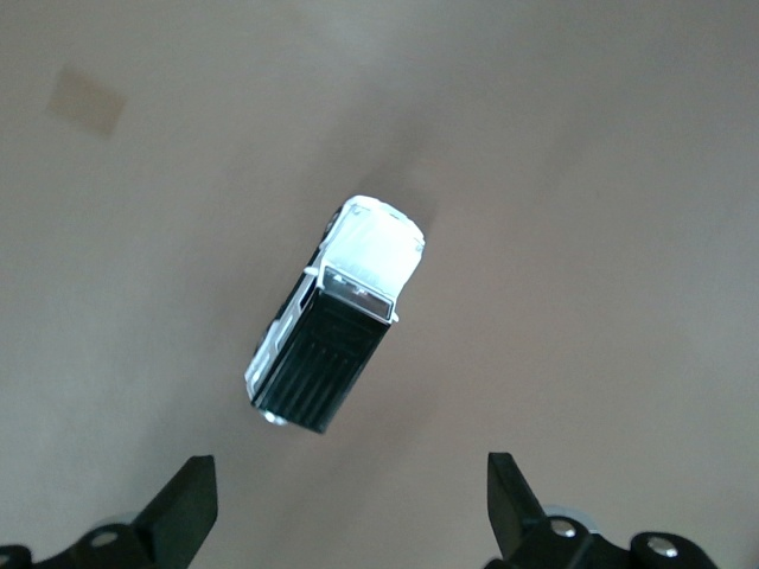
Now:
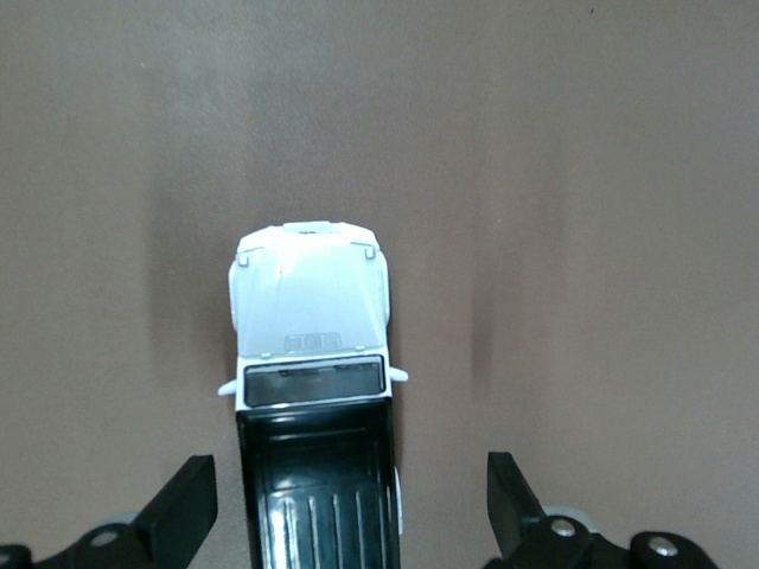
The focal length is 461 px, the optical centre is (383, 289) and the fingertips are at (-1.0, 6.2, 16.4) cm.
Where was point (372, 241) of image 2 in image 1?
[423, 241]
